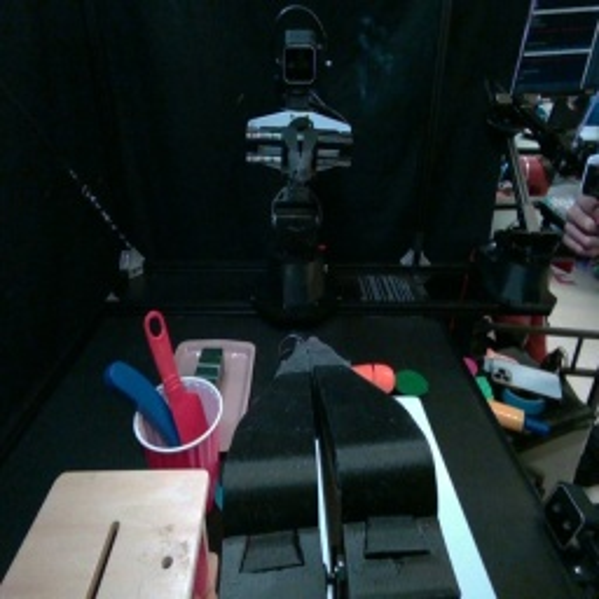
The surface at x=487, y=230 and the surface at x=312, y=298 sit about 49.2 cm from each other.
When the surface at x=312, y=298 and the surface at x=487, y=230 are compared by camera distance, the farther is the surface at x=487, y=230.
